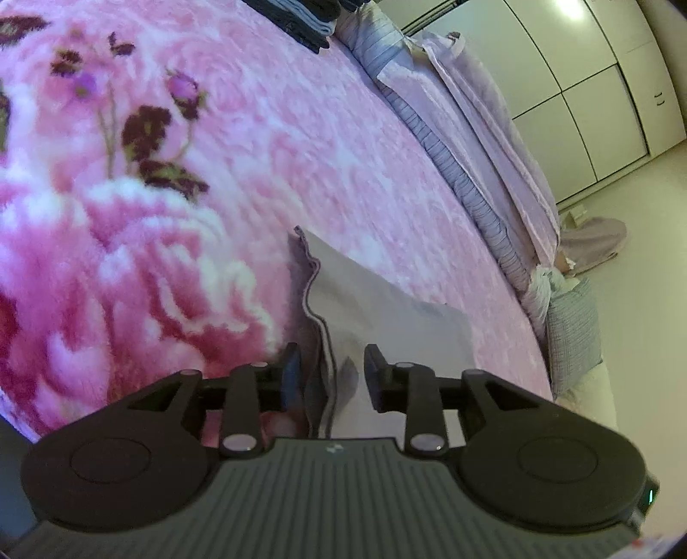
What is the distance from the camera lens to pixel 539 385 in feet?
2.65

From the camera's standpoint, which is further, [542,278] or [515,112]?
[515,112]

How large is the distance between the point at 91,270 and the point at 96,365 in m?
0.04

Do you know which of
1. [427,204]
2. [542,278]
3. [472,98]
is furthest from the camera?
[542,278]

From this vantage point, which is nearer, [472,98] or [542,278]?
[472,98]

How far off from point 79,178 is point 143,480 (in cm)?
12.0

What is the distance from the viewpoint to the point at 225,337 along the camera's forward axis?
13.4 cm

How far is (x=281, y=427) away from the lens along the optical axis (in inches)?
5.25

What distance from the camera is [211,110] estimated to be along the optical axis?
0.621ft

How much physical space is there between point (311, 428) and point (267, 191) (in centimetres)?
14.5

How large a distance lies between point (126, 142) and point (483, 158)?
0.76 meters

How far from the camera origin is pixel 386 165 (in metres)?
0.45

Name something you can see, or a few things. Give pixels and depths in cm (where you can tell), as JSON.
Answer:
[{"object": "pink floral blanket", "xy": [171, 214], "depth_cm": 13.4}, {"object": "folded pale grey garment", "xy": [386, 310]}]

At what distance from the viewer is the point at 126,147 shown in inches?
4.89

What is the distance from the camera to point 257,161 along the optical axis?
0.679 ft

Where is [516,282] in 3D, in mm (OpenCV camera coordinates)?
(567, 24, 882)

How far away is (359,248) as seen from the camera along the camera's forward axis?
10.66 inches

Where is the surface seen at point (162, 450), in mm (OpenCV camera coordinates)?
(-35, 36, 53)
